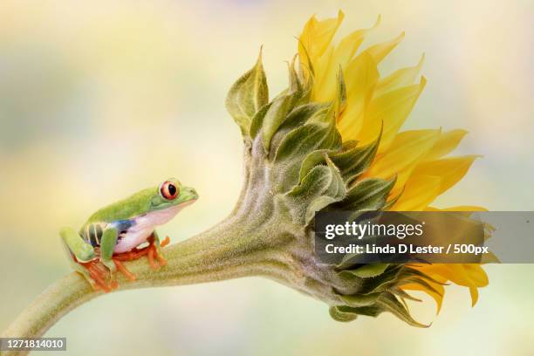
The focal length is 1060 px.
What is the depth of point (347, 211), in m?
0.370
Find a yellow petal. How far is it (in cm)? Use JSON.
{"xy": [358, 94], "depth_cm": 38.3}
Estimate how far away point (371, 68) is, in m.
0.385
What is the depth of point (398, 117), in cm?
38.4
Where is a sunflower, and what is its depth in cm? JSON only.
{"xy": [395, 145], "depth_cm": 38.8}
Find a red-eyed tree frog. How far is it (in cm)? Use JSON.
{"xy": [124, 233], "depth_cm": 37.3}
